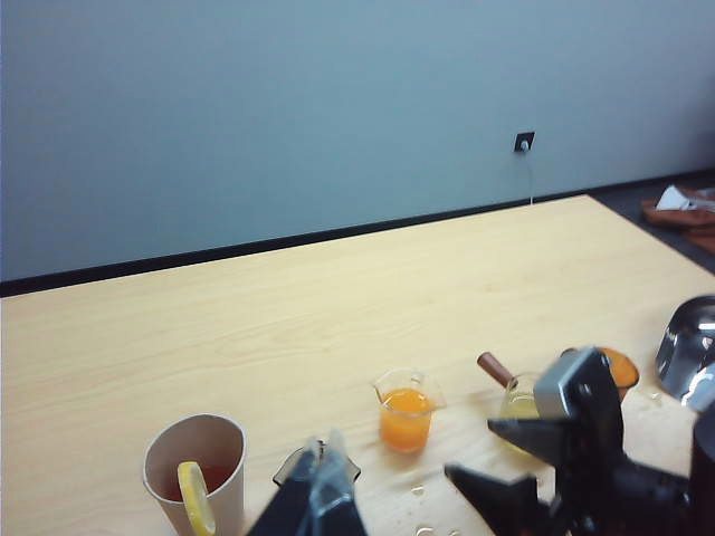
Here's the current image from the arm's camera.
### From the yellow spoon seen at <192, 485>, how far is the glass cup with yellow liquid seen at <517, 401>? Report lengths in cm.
approx 33.2 centimeters

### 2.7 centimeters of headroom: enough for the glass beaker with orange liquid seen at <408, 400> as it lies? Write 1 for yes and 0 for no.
0

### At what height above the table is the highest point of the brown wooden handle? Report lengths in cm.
Its top is 4.6 centimeters up.

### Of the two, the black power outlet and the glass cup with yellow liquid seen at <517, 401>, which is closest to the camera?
The glass cup with yellow liquid is closer to the camera.

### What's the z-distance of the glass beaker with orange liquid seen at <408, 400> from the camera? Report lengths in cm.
It's 50.3 centimeters away.

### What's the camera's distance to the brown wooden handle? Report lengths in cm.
That's 54.0 centimeters.

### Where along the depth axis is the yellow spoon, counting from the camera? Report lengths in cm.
That's 33.2 centimeters.

